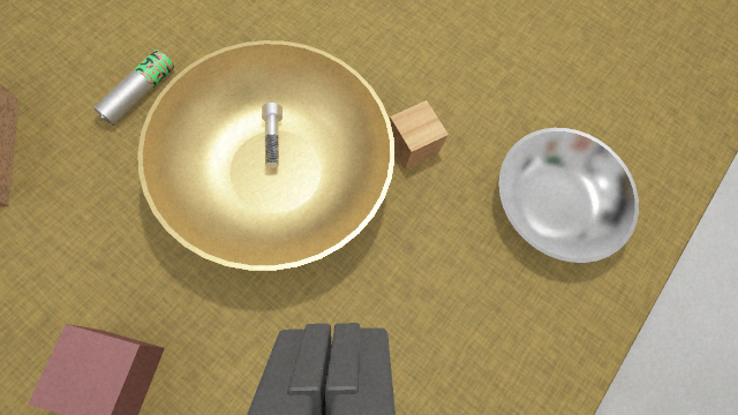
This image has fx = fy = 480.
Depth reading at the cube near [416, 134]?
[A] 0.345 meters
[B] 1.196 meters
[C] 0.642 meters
A
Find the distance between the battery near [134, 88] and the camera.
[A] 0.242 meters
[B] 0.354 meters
B
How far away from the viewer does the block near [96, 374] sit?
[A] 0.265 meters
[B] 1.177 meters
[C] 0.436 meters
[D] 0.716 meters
A
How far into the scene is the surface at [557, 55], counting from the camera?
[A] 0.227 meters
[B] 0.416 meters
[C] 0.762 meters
B
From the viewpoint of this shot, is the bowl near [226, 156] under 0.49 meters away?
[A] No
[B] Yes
B
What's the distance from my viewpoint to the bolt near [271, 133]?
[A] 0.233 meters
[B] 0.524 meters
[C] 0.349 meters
C
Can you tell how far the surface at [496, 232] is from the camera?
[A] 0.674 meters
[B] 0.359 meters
B
